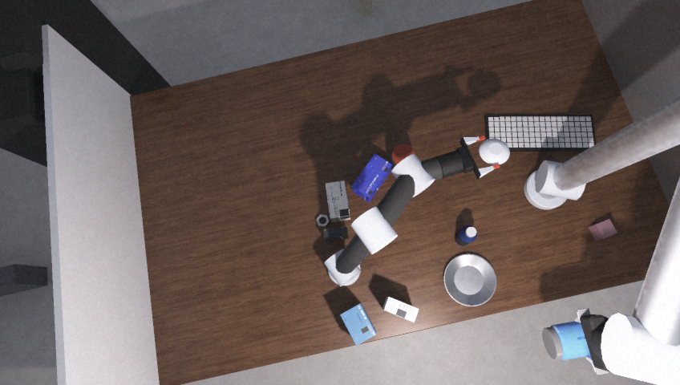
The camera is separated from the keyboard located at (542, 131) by 1.47 m.
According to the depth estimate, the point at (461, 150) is 1.14 m from the camera.
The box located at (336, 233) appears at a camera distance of 1.36 m.
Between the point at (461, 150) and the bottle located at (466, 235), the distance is 0.30 m.
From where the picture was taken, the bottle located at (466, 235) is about 1.30 m away.
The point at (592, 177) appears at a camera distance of 1.10 m.
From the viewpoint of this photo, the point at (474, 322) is 1.96 m away.
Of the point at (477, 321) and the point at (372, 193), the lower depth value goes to the point at (372, 193).
